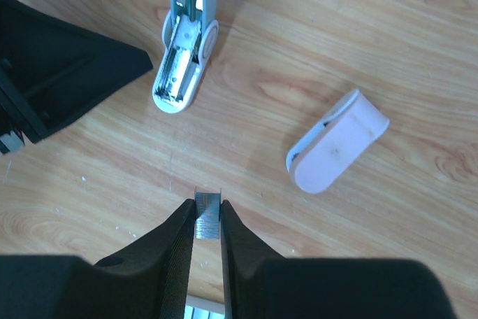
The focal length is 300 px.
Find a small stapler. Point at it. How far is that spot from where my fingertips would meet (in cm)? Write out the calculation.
Where the fingertips would meet: at (206, 205), depth ~ 14.9 cm
Small stapler: at (191, 26), depth ~ 17.8 cm
Forward = object depth - fingertip depth = 17.8 - 14.9 = 2.9 cm
Right of the fingertips ~ -1.0 cm
Down from the fingertips ~ -10.3 cm
Distance = sqrt(forward**2 + right**2 + down**2) = sqrt(2.9**2 + (-1.0)**2 + (-10.3)**2) = 10.7 cm
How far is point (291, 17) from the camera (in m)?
0.189
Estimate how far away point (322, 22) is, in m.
0.186
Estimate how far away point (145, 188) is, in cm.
23.4
